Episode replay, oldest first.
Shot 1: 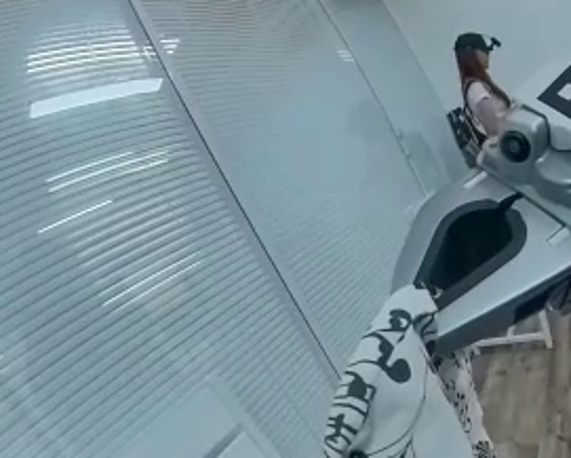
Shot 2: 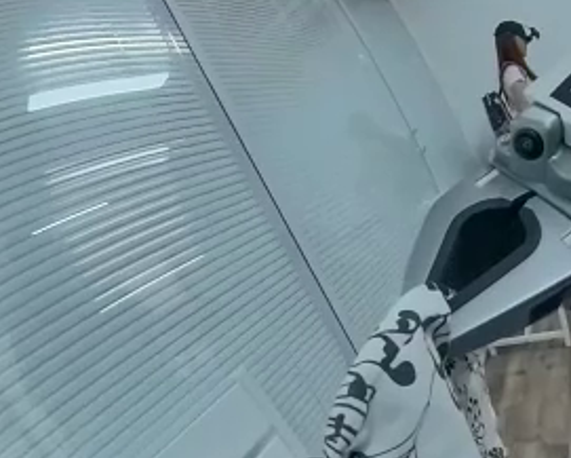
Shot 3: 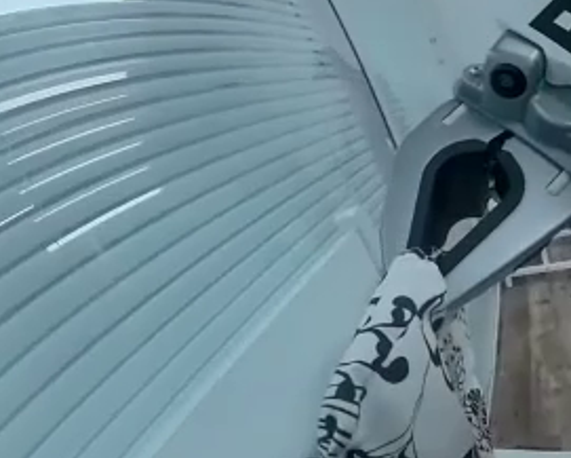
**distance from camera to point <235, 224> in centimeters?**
Seen from the camera, point <235, 224> lies at a depth of 30.0 cm.

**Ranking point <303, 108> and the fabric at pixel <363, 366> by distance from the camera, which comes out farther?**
Comparing how far point <303, 108> and the fabric at pixel <363, 366> are from the camera, the farther is point <303, 108>.

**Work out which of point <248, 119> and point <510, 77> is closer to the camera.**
In this photo, of point <248, 119> and point <510, 77>, the one closer to the camera is point <510, 77>.

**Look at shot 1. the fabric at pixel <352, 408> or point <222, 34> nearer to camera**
In the depth comparison of the fabric at pixel <352, 408> and point <222, 34>, the closer one is the fabric at pixel <352, 408>.

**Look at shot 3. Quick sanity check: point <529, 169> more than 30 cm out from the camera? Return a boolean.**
False

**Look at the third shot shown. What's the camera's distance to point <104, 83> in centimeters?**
Along the camera's viewing axis, point <104, 83> is 23.8 cm out.

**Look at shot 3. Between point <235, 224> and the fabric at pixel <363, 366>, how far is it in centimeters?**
The fabric at pixel <363, 366> and point <235, 224> are 21.5 cm apart.

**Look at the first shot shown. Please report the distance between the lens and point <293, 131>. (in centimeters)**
The scene depth at point <293, 131> is 113.3 cm.

